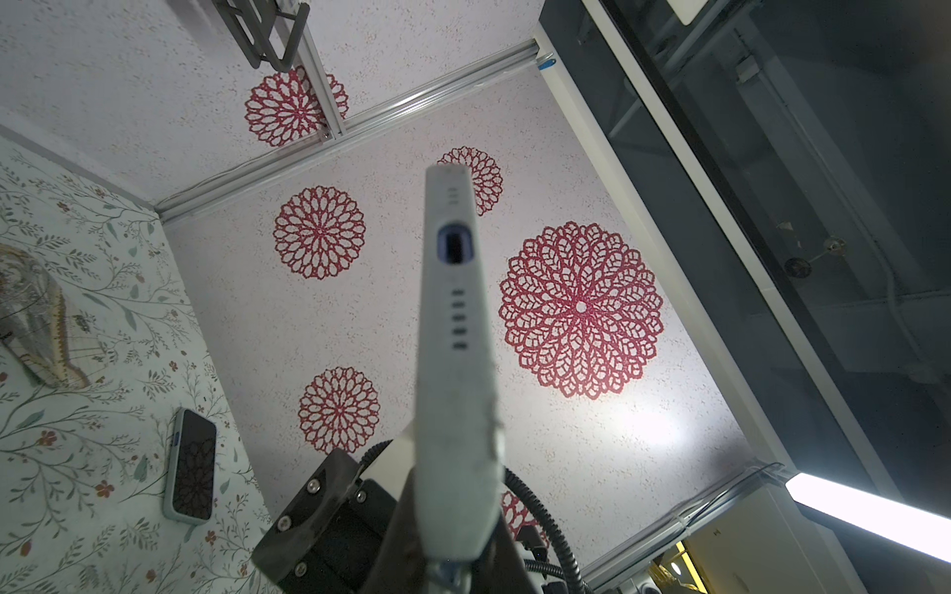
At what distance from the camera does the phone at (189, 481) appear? 45.6 centimeters.
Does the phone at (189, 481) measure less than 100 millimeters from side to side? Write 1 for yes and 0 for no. 1
